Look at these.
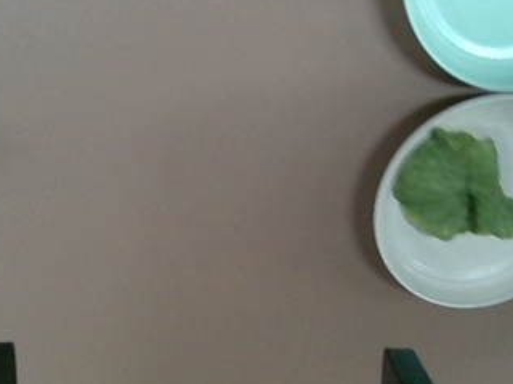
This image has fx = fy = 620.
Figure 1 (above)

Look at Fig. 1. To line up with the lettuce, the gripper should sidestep right.
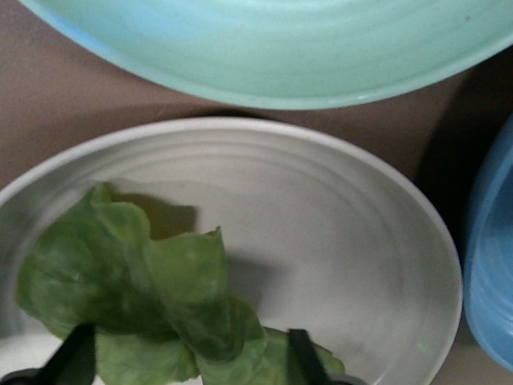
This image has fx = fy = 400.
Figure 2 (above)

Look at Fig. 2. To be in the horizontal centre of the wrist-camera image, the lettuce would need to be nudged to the right.
